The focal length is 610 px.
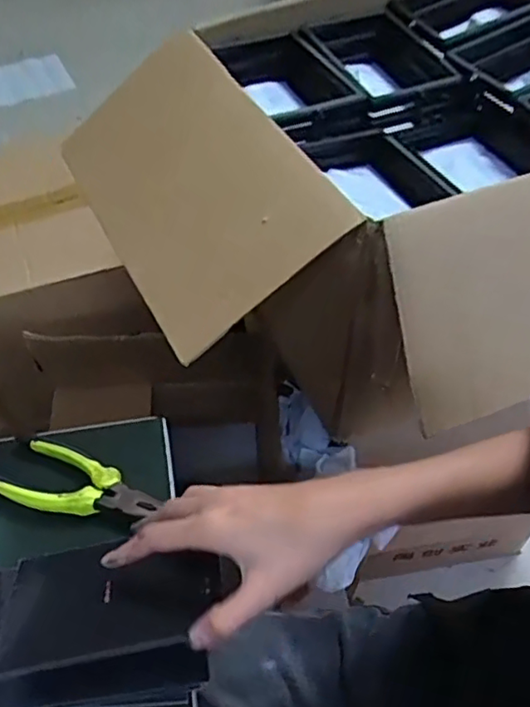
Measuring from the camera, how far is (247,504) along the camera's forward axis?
354mm

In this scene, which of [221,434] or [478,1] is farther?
[221,434]

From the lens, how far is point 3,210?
1.08 m

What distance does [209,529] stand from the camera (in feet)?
1.14

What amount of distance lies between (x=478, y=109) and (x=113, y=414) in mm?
667

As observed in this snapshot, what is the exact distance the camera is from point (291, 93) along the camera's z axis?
2.560 ft

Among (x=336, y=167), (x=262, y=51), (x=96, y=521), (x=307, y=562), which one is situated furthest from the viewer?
(x=262, y=51)

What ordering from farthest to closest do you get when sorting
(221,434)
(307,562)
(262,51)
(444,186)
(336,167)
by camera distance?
(221,434), (262,51), (336,167), (444,186), (307,562)

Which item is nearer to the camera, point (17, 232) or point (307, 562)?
point (307, 562)

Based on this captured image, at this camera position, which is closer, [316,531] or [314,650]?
[316,531]

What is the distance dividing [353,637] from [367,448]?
0.25m

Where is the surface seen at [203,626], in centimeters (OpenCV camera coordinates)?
(-3.5, 15.8, 32.2)

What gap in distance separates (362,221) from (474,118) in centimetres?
26.0

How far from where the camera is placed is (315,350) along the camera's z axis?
64.6 centimetres

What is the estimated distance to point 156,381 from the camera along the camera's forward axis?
97.5 cm

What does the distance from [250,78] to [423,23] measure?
7.84 inches

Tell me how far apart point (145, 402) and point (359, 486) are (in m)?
0.70

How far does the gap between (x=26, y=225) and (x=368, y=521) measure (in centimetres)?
93.1

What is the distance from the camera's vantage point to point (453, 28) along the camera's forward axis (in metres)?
0.83

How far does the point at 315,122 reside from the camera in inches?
26.34

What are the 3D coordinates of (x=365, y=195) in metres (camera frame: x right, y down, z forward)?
(0.097, -0.142, 0.653)

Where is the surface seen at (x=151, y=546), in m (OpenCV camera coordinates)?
(-0.070, 0.120, 0.356)

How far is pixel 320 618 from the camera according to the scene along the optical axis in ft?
1.78
